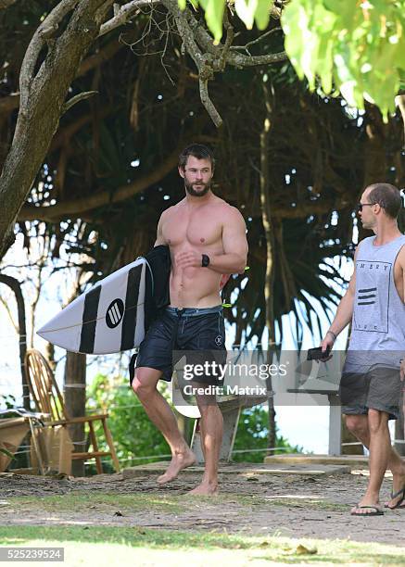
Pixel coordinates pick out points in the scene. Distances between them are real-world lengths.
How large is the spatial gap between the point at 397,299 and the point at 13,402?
10599 mm

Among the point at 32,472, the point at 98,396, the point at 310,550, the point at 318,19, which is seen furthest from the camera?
the point at 98,396

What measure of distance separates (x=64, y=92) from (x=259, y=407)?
13099 mm

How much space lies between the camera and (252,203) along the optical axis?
22687 mm

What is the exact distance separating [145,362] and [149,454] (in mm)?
13203

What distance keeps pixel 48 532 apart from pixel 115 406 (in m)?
18.0

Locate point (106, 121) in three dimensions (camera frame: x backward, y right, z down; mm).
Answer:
(-22344, -938, -1574)

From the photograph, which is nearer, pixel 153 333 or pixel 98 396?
pixel 153 333

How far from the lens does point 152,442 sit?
26.0 meters

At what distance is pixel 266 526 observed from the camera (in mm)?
9664

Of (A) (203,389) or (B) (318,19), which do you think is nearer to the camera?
(B) (318,19)

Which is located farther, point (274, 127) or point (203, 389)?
point (274, 127)

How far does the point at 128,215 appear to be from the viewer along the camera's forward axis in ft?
73.5

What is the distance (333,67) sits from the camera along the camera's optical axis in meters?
6.06

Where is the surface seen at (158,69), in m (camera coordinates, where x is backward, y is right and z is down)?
(-20.89, -0.40, -1.94)

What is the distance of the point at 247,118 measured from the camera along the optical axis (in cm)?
2200

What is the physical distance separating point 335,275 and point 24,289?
13.5 feet

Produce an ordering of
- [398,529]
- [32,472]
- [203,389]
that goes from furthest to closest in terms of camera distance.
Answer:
1. [32,472]
2. [203,389]
3. [398,529]

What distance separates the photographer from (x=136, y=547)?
8.11 meters

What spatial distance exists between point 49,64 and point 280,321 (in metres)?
10.9

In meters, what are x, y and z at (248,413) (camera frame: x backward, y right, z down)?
(-25.36, 0.51, 1.44)

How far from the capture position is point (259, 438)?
25.1 metres

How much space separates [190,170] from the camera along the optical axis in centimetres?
1242
